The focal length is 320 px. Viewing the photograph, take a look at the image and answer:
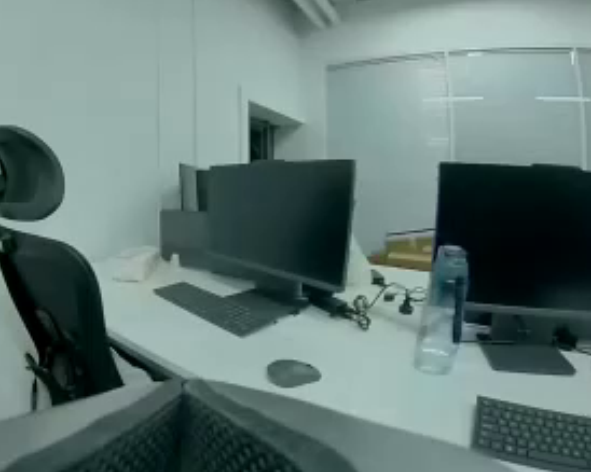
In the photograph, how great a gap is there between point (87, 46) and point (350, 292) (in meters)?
1.564

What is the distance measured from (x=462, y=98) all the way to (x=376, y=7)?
122.8 centimetres

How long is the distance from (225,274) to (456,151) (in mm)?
2521

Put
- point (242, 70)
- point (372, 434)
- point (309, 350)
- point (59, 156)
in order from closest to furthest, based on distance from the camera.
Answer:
point (372, 434)
point (309, 350)
point (59, 156)
point (242, 70)

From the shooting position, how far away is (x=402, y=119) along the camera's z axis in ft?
10.050

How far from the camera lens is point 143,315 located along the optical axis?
0.829 meters

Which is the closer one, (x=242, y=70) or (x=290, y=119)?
(x=242, y=70)

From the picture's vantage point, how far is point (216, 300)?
96.1 cm

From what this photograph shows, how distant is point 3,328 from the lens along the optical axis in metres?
0.928

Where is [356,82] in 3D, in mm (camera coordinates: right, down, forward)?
(666, -1500, 3182)

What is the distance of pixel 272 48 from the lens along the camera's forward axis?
9.110ft

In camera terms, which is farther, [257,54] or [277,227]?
[257,54]

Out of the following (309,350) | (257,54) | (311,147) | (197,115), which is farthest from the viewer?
(311,147)

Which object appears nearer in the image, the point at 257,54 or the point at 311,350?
the point at 311,350

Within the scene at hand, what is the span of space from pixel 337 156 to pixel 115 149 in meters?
2.389

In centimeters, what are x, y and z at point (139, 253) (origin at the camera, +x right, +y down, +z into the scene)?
(-60.7, 7.2, 117.6)

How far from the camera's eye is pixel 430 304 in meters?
0.697

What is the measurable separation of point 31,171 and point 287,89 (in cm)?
297.6

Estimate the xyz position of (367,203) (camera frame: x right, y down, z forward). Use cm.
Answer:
(70.4, -30.9, 327.1)

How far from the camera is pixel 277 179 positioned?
0.930 metres

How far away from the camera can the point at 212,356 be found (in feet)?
2.217

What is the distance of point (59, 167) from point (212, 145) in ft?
5.598

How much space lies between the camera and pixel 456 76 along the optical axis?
2816 millimetres
